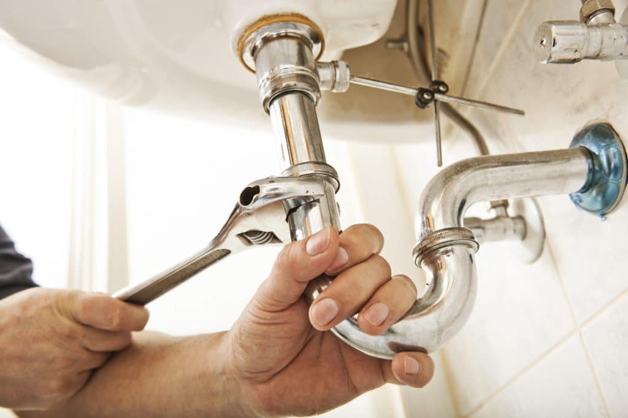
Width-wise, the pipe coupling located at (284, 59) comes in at 5 cm.
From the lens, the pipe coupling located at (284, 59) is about 54 cm away.
